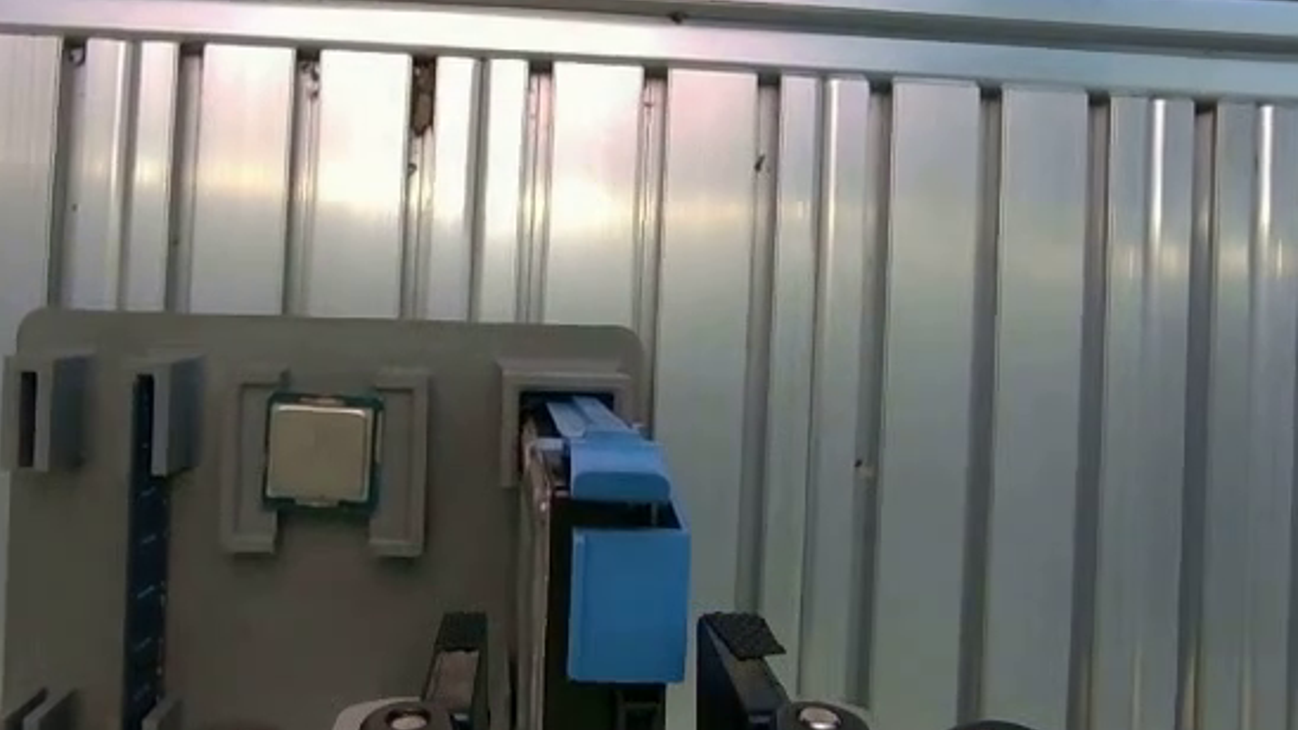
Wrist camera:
Question: What does the small square chip measure across?
Answer: 3.5 cm

Question: how far away is the small square chip from the camera in this shot
Answer: 29.7 cm

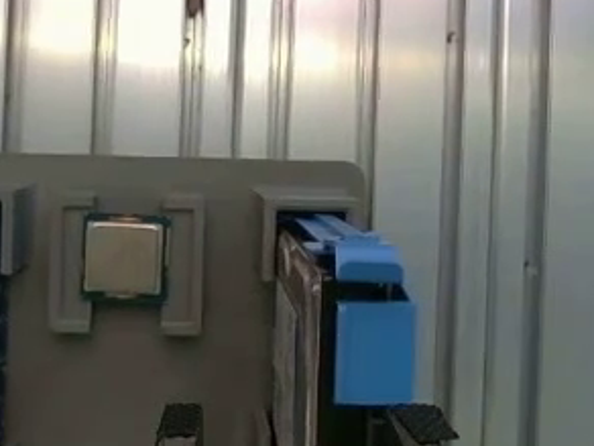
Question: What does the square CPU chip measure across?
Answer: 3.4 cm

Question: how far away is the disk from the camera in this shot
Answer: 20.5 cm

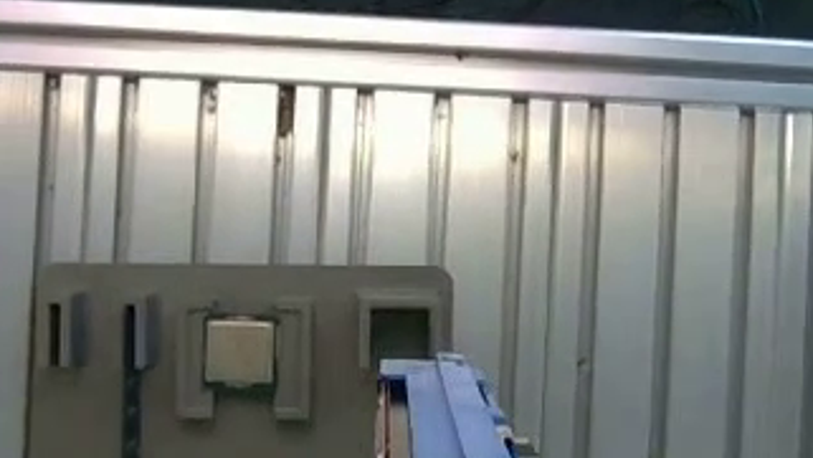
Question: What does the CPU chip measure across?
Answer: 3.4 cm

Question: how far away is the disk from the camera in this shot
Answer: 18.1 cm

